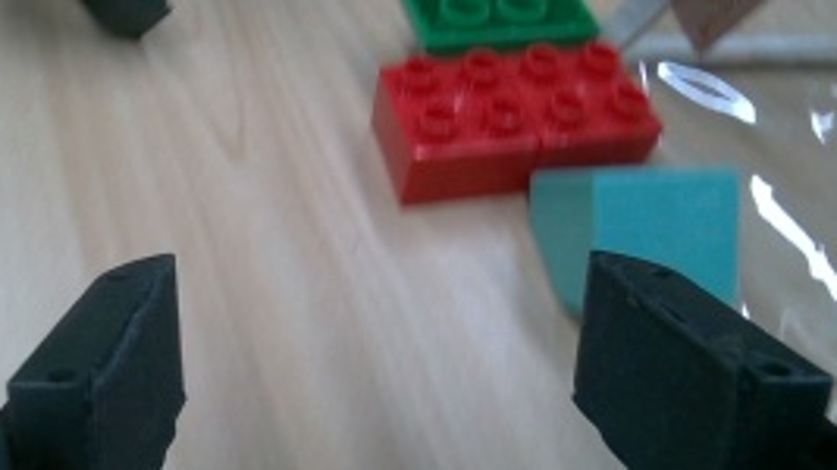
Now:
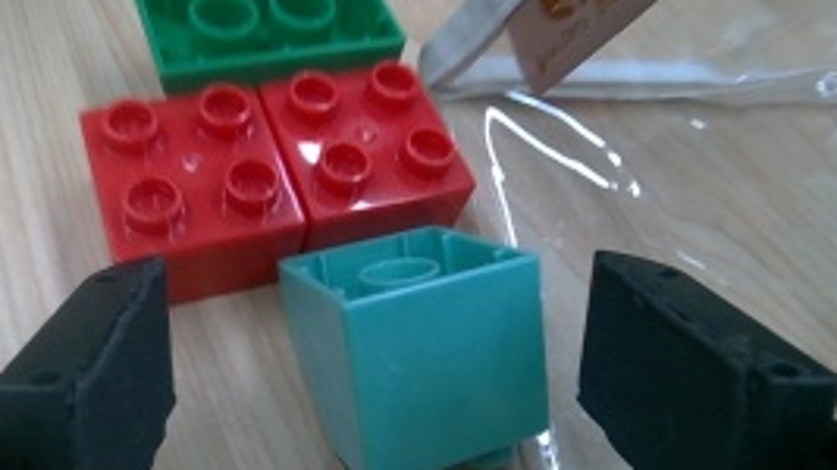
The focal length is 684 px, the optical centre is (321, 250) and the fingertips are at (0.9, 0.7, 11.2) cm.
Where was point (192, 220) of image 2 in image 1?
[466, 136]
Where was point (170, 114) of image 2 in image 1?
[444, 69]
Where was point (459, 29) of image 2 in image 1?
[629, 11]
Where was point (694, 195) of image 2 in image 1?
out of view
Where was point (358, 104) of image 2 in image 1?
[574, 69]
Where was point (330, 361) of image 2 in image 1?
[570, 236]
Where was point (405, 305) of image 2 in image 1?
[636, 190]
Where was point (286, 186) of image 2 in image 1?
[527, 120]
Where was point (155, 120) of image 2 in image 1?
[432, 73]
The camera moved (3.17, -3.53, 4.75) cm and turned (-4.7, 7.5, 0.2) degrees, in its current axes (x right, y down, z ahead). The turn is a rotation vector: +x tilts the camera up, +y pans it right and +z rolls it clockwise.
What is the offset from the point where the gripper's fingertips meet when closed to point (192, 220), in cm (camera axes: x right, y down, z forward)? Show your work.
Match in image 1: (466, 136)
Lens distortion: small
Corrected for the turn = (466, 136) rotated by (4.7, -7.5, -0.2) degrees = (376, 80)
Parallax in x = 376 - 192 = 184 px
Pixels from centre = 376 - 321 = 55 px
Depth = (focal length * move right - pixels from centre * move ahead) / parallax = (684 * 3.17 - 55 * 4.75) / 184 = (2168.28 - 261.25) / 184 = 1907.03 / 184 = 10.4 cm
Right of the camera = (x - centre x) * depth / focal length = (192 - 321) * 10.4 / 684 = -2.0 cm
Down from the camera = (y - centre y) * depth / focal length = (220 - 250) * 10.4 / 684 = -0.5 cm
From the fingertips = (right, down, depth) - fingertips = (-2.0, -0.5, 10.4) - (0.9, 0.7, 11.2) = (-2.9, -1.2, -0.8) cm
Would closing now pinch that exact spot? maybe
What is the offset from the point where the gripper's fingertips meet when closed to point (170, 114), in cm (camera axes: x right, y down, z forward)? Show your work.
Match in image 1: (444, 69)
Lens distortion: small
Corrected for the turn = (444, 69) rotated by (4.7, -7.5, -0.2) degrees = (354, 10)
Parallax in x = 354 - 170 = 184 px
Pixels from centre = 354 - 321 = 33 px
Depth = (focal length * move right - pixels from centre * move ahead) / parallax = (684 * 3.17 - 33 * 4.75) / 184 = (2168.28 - 156.75) / 184 = 2011.53 / 184 = 10.9 cm
Right of the camera = (x - centre x) * depth / focal length = (170 - 321) * 10.9 / 684 = -2.4 cm
Down from the camera = (y - centre y) * depth / focal length = (114 - 250) * 10.9 / 684 = -2.2 cm
From the fingertips = (right, down, depth) - fingertips = (-2.4, -2.2, 10.9) - (0.9, 0.7, 11.2) = (-3.3, -2.9, -0.3) cm
Would closing now pinch that exact spot? no
